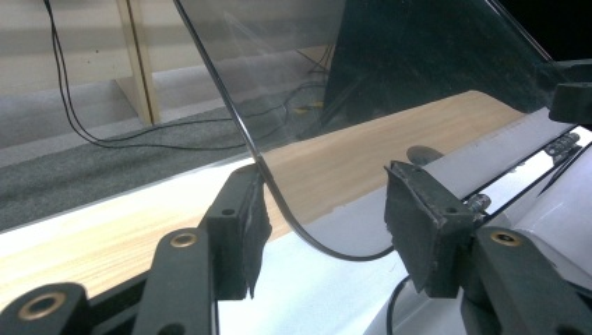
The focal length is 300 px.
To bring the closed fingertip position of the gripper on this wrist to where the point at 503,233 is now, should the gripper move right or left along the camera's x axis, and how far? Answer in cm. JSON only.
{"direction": "right", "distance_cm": 3.7}

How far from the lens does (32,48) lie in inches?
35.51

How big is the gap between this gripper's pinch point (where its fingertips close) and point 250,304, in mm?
96

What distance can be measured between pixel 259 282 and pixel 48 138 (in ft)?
4.611

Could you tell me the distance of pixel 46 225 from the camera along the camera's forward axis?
213 millimetres

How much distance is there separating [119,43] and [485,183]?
4.064 feet

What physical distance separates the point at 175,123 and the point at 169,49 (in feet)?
1.090

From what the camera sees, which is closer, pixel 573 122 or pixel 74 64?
pixel 573 122

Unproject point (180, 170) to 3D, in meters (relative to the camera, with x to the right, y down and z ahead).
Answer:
(-0.450, 0.012, 1.177)

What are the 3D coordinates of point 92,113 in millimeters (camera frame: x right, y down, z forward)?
(-900, -240, 1330)

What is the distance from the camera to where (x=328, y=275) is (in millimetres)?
191

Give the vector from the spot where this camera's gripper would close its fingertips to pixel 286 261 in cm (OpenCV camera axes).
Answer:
(-1.6, 5.2, 7.9)

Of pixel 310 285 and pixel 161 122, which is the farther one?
pixel 161 122

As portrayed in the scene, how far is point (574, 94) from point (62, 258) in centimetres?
33.6

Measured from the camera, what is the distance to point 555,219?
233 mm

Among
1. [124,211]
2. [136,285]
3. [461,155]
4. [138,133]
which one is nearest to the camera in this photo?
[136,285]

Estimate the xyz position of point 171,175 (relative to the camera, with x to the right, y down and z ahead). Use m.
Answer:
(-0.479, 0.027, 1.155)

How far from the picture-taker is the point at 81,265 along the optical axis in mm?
195

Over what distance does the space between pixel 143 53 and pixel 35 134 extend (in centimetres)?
55.4

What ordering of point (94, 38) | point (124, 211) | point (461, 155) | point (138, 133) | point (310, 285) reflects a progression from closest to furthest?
point (461, 155), point (310, 285), point (124, 211), point (94, 38), point (138, 133)

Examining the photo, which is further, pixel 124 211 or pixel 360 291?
pixel 124 211

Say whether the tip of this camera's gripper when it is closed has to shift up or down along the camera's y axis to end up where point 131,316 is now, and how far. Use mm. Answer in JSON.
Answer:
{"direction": "down", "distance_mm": 21}

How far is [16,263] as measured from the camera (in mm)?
191

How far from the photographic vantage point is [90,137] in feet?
4.019

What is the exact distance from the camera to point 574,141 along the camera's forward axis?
0.558ft

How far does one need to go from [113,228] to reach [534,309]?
0.793 ft

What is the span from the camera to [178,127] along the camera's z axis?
1362 millimetres
